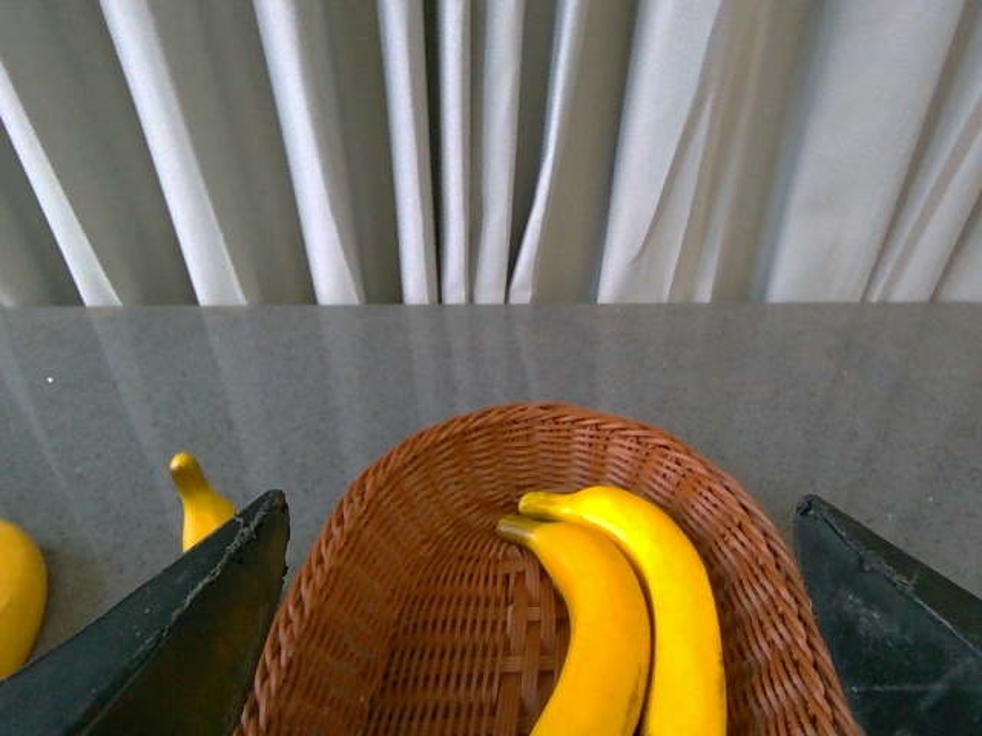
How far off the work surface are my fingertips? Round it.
0.23 metres
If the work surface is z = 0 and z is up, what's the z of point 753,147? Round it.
0.17 metres
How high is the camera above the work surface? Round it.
0.31 metres
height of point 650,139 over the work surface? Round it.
0.18 metres
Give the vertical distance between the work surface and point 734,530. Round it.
0.06 metres
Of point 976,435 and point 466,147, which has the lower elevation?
point 976,435
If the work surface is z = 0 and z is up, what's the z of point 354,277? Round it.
0.03 metres
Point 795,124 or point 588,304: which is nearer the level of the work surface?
point 588,304
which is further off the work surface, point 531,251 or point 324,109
point 324,109
